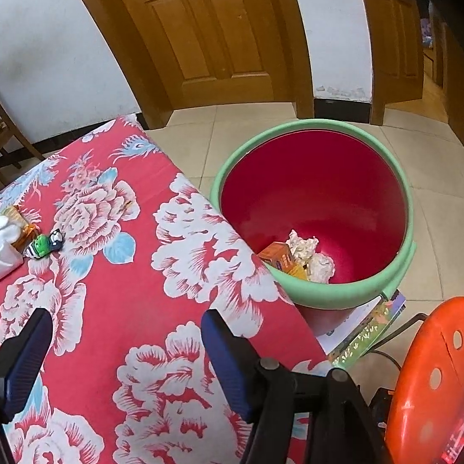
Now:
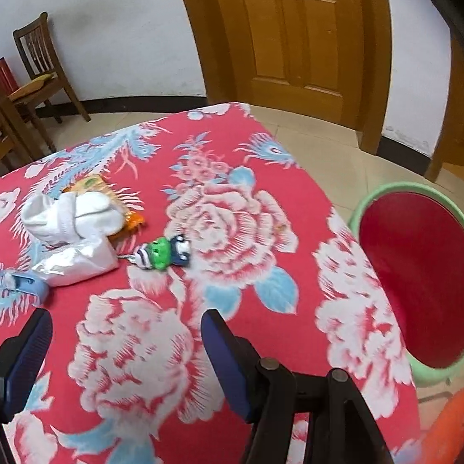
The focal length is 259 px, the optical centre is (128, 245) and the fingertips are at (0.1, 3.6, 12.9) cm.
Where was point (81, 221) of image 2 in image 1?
out of view
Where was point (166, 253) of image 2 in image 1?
[43, 244]
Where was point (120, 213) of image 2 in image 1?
[18, 226]
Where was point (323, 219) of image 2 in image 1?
[167, 185]
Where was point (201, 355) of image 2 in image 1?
[66, 305]
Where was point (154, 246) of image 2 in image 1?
[36, 241]
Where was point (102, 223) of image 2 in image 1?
[5, 235]
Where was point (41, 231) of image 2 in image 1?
out of view
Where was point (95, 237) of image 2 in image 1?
[2, 245]
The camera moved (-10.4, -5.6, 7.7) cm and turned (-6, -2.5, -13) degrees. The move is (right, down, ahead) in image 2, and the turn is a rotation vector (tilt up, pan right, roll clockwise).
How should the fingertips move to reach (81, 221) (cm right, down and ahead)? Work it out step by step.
Same point in image 1: out of view, so can't triangulate
Estimated depth ~ 21.0 cm
Right of the camera = (x - centre x) * depth / focal length = (81 - 128) * 21.0 / 259 = -3.8 cm
Down from the camera = (y - centre y) * depth / focal length = (221 - 245) * 21.0 / 259 = -1.9 cm
Offset = (right, down, depth) - fingertips = (-3.8, -1.9, 21.0) - (0.1, 3.6, 12.9) = (-3.9, -5.5, 8.1) cm
If I closed now, would that point be between the fingertips? no
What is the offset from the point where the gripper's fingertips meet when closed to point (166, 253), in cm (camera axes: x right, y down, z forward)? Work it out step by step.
Same point in image 1: (43, 244)
Lens distortion: small
Corrected for the turn = (43, 244) rotated by (6, 2.5, 13) degrees = (60, 199)
Parallax in x = 60 - 166 = -106 px
Pixels from centre = 60 - 128 = -68 px
Depth = (focal length * move right - pixels from centre * move ahead) / parallax = (259 * (-10.4) - (-68) * 7.7) / (-106) = (-2693.6 - (-523.6)) / (-106) = -2170 / (-106) = 20.5 cm
Right of the camera = (x - centre x) * depth / focal length = (166 - 128) * 20.5 / 259 = 3.0 cm
Down from the camera = (y - centre y) * depth / focal length = (253 - 245) * 20.5 / 259 = 0.6 cm
Offset = (right, down, depth) - fingertips = (3.0, 0.6, 20.5) - (0.1, 3.6, 12.9) = (2.9, -3.0, 7.6) cm
If I closed now, would that point be between the fingertips? no
